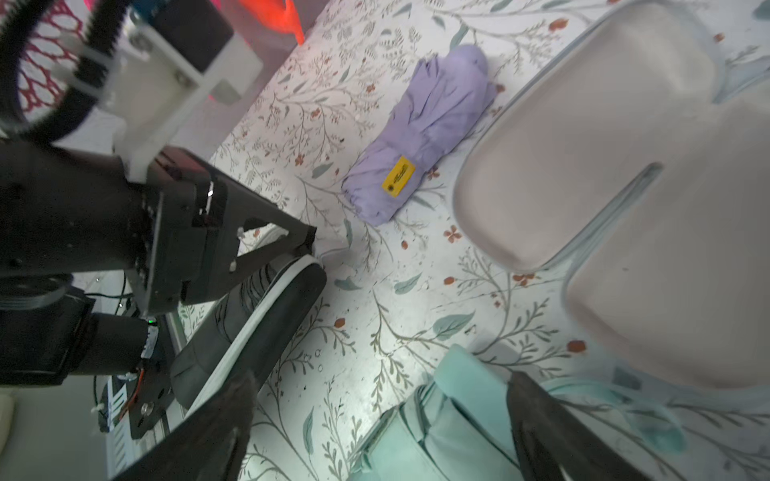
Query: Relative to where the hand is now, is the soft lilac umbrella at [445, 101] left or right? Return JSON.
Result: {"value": "right"}
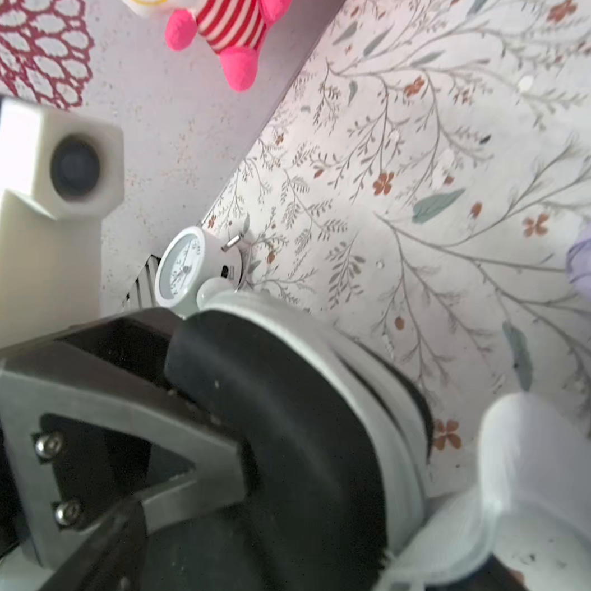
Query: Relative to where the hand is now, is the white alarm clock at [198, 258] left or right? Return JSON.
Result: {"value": "left"}
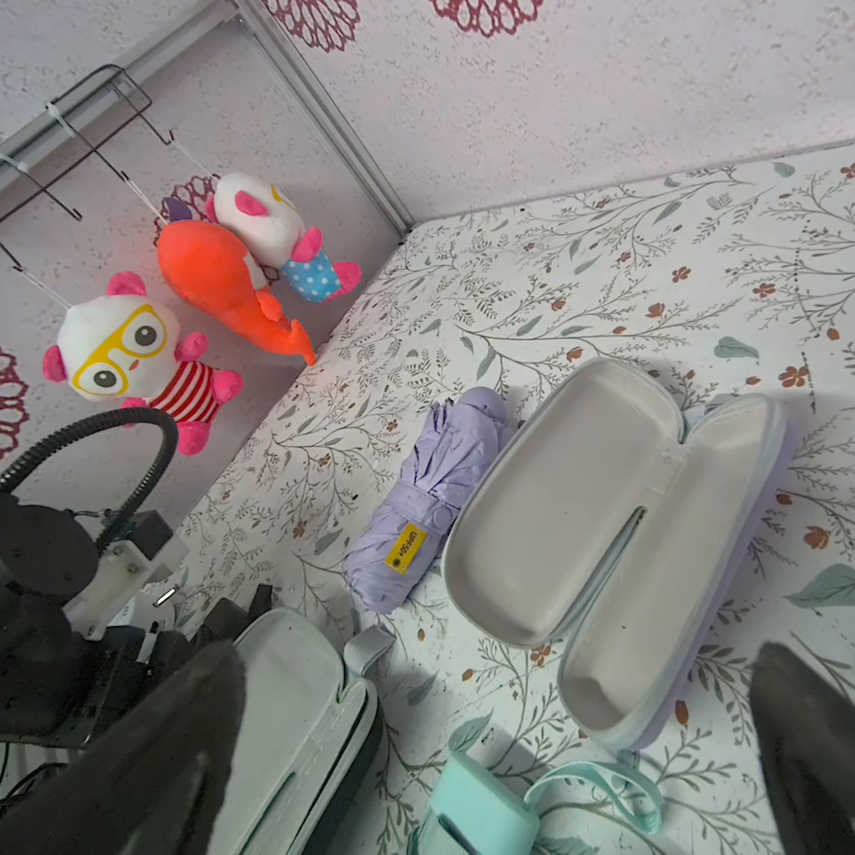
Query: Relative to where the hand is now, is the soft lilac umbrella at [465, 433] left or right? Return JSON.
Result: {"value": "left"}
